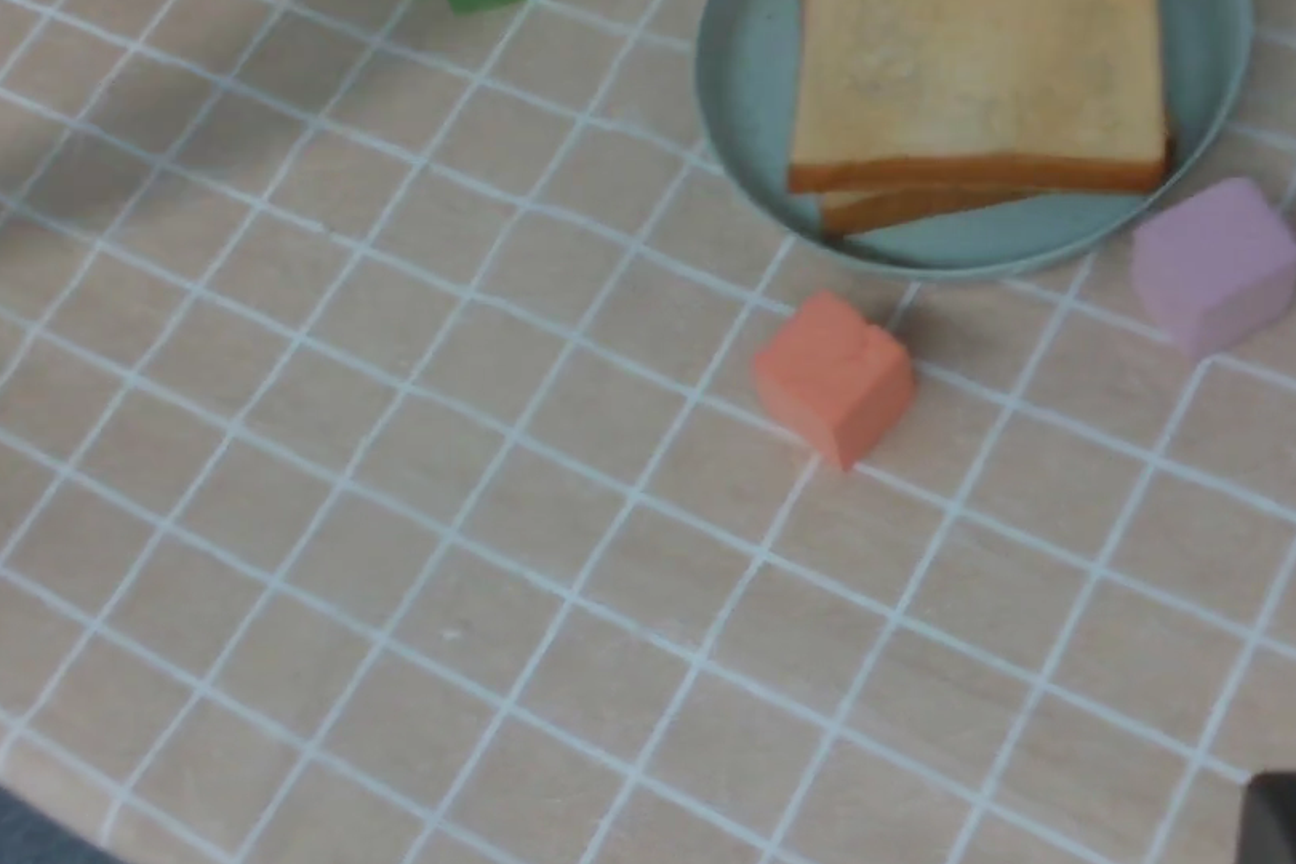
Which side edge of the image, left or right, would the pink cube at <1220, 252> reach if pushed sideways along the longest route out? Answer: left
To move the pink cube at <1220, 252> closer to the middle of the picture, which way would it have to go, left or right? Answer: left
